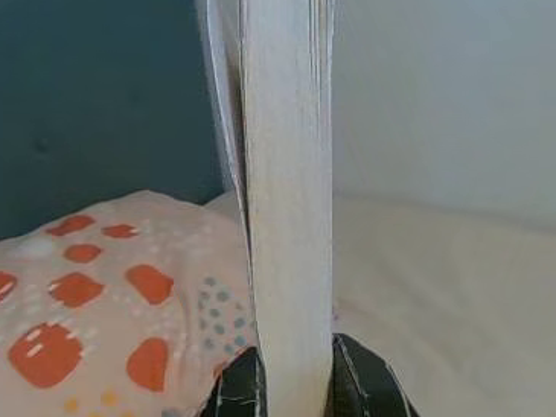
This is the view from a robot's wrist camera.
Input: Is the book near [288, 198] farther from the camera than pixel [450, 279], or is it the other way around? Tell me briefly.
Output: pixel [450, 279]
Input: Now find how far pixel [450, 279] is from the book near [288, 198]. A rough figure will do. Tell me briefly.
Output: Approximately 829mm.
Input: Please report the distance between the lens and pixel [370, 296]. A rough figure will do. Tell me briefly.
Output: 868mm from the camera.
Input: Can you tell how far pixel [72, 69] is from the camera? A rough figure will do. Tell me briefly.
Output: Roughly 863mm.
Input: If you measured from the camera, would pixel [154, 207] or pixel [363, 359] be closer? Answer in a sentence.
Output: Pixel [363, 359] is closer to the camera.
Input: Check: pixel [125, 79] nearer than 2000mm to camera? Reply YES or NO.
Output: YES
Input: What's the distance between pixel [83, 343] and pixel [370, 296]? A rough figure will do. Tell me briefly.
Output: Around 421mm.
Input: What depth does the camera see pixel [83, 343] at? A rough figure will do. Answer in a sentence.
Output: The camera is 592mm from pixel [83, 343].
